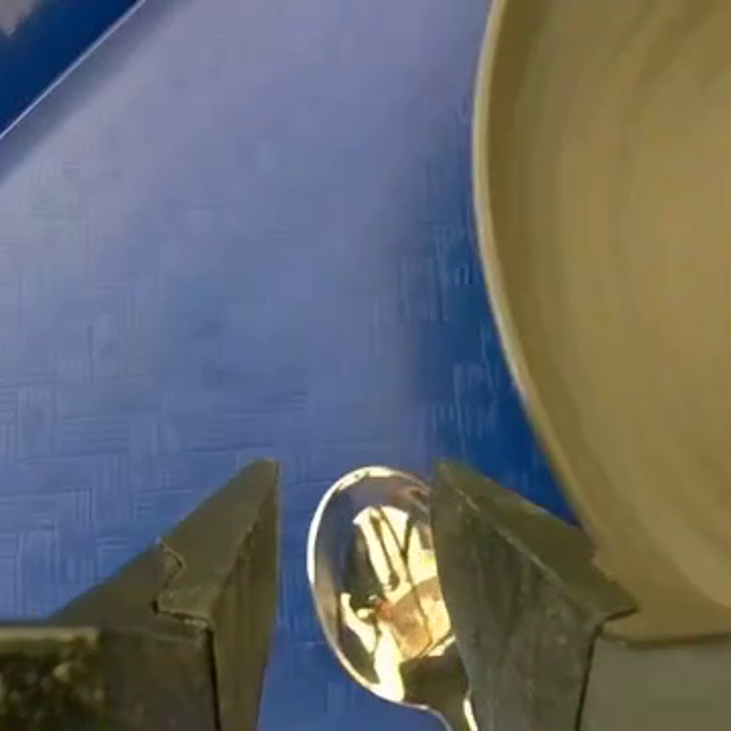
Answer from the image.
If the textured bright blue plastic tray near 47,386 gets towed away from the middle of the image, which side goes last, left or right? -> right
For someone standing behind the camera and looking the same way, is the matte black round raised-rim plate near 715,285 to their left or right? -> right
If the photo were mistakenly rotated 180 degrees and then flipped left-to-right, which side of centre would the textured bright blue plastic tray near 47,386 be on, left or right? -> left
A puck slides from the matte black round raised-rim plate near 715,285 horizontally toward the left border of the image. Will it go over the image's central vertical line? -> yes
